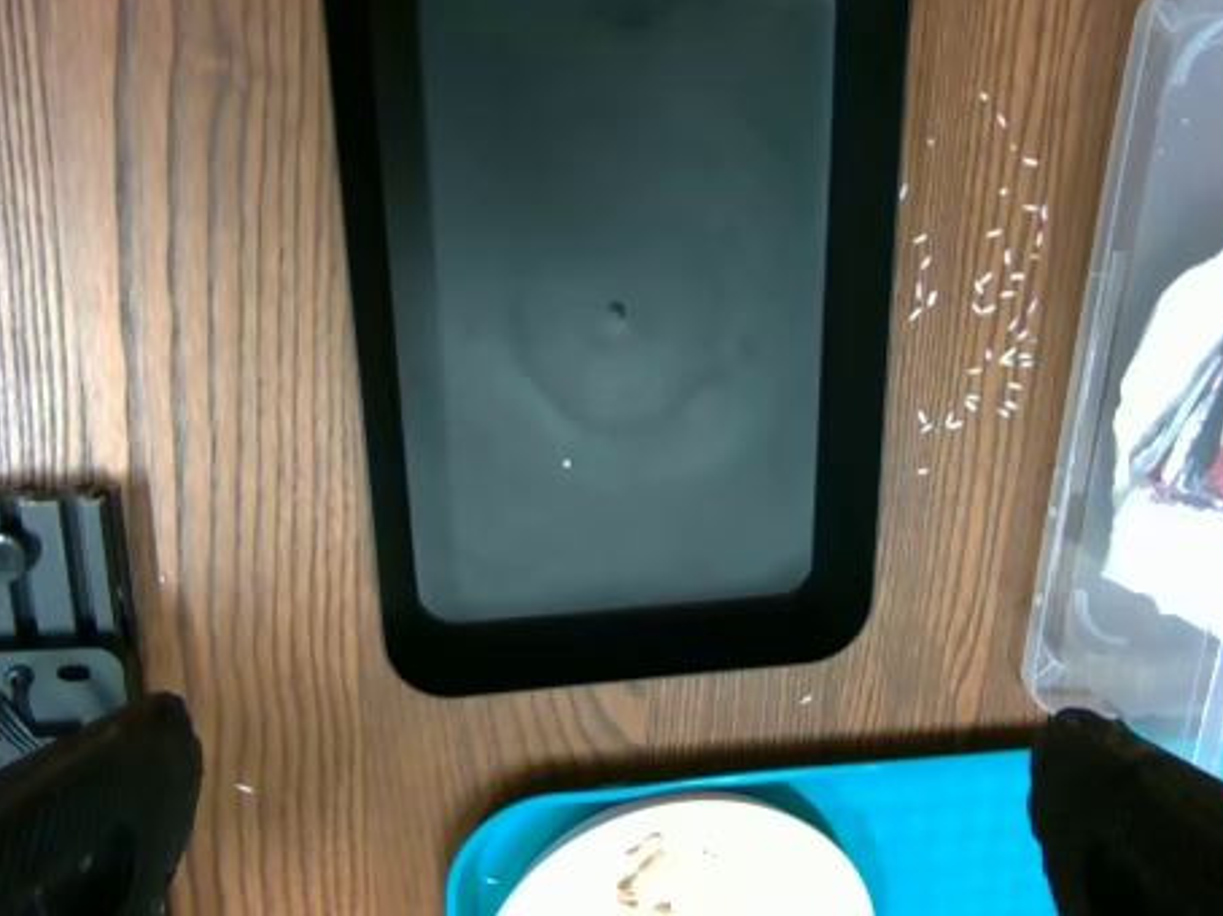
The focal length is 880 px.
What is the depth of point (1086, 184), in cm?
35.3
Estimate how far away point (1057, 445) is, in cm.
38.2
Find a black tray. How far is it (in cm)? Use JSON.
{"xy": [620, 109], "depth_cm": 31.6}
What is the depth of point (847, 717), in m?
0.40
